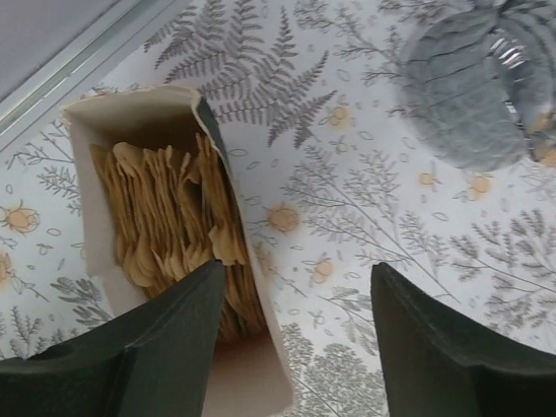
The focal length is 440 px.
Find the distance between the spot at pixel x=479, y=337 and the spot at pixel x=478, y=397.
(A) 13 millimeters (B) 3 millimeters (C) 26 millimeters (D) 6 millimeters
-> C
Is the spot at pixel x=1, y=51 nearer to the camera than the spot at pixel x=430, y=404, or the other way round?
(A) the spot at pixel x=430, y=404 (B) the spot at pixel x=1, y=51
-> A
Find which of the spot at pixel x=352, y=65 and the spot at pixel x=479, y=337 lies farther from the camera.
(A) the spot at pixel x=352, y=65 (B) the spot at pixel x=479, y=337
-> A
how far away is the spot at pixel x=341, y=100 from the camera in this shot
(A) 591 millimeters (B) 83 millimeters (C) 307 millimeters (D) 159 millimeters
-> C
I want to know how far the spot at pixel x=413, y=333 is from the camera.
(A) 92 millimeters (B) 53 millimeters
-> A
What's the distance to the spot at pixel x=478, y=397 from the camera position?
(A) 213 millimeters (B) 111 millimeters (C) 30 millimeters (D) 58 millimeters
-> D
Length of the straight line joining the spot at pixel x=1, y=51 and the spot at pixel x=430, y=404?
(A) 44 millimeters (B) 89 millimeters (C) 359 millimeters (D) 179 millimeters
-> C
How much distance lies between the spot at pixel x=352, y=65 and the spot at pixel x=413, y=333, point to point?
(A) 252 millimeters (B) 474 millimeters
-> A
